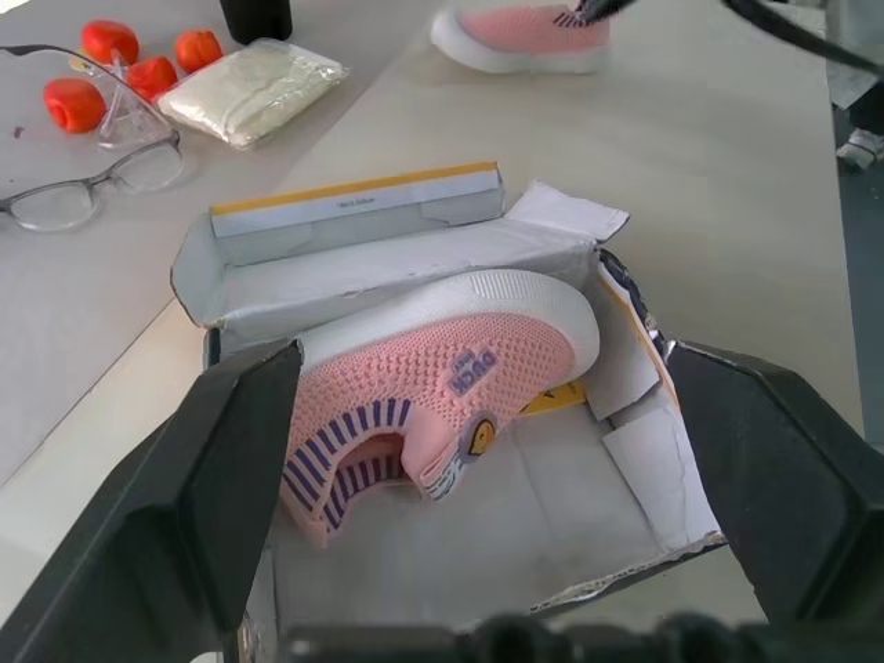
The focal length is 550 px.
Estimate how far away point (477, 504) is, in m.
0.230
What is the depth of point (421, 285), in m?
0.224
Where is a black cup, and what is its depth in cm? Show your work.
Pixel: (253, 20)
Opposite edges: (227, 22), (290, 22)
Span in pixels = 290 − 227 = 63 px
Actual span ≈ 5.1 cm
Distance = focal length × actual span / span in pixels = 550 × 5.1 / 63 = 44.5 cm
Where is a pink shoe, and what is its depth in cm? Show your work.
Pixel: (412, 380)
Opposite edges: (395, 299), (462, 469)
Span in pixels = √((462 − 395)² + (469 − 299)²) = 183 px
Actual span ≈ 7.2 cm
Distance = focal length × actual span / span in pixels = 550 × 7.2 / 183 = 21.6 cm
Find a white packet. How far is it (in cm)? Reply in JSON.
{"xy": [241, 97], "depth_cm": 37.3}
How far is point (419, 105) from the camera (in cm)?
41.9
